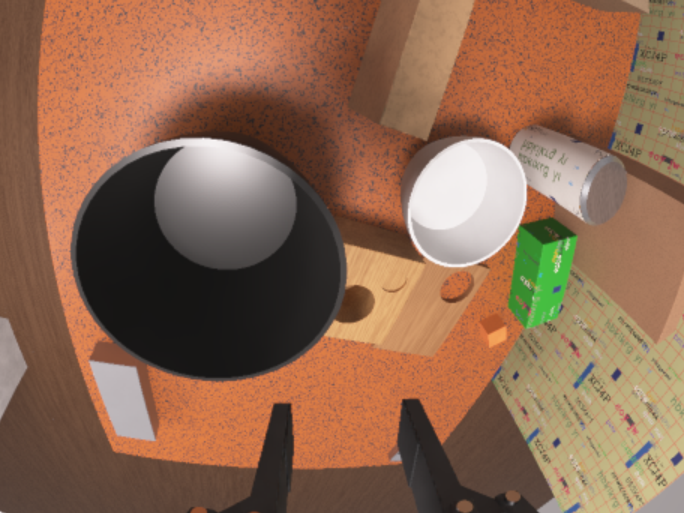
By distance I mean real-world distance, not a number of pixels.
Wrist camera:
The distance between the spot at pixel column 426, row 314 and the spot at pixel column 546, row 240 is 17.0 cm.
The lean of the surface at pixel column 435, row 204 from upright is 90°.
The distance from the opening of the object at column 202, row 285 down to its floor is 13.1 cm.
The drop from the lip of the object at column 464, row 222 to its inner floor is 5.4 cm.
